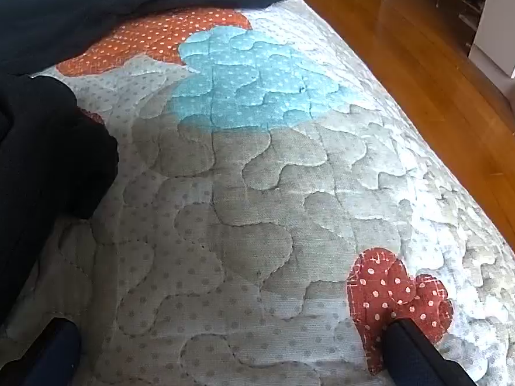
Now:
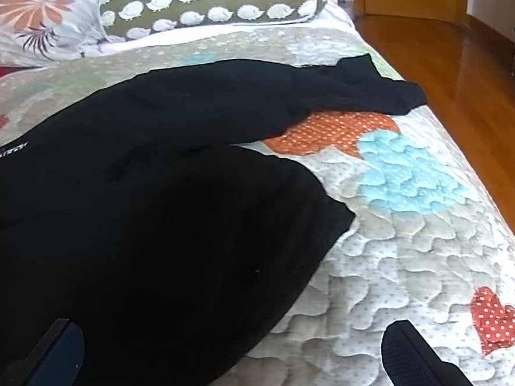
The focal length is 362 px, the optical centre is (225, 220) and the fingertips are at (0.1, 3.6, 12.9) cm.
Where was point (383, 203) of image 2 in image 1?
[203, 120]
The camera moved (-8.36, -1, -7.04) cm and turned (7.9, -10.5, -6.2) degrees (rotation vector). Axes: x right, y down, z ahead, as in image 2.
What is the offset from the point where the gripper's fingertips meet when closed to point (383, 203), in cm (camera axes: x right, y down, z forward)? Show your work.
Match in image 1: (203, 120)
Lens distortion: too large to triangulate
Depth ≈ 22.4 cm
Right of the camera ≈ 10.5 cm
Down from the camera ≈ -1.1 cm
From the fingertips = (right, down, depth) − fingertips = (10.5, -1.1, 22.4) − (0.1, 3.6, 12.9) = (10.4, -4.7, 9.5) cm
Between the fingers? no
